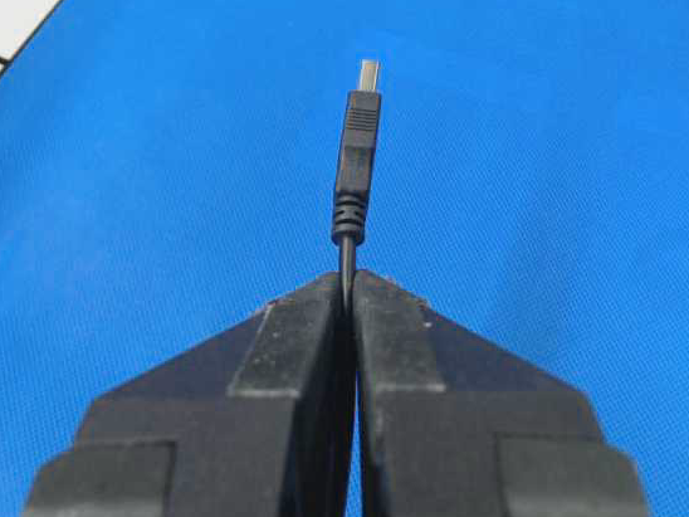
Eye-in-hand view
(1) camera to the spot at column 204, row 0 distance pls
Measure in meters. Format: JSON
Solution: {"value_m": 0.309}
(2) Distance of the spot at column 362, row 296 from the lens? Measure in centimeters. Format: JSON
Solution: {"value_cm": 13.2}
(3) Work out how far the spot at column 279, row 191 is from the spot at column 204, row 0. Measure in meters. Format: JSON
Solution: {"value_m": 0.093}
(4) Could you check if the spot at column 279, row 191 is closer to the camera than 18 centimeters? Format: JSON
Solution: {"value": false}
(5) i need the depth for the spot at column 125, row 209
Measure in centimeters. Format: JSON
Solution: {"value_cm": 26.1}
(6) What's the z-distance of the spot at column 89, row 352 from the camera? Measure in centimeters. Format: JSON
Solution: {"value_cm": 23.6}
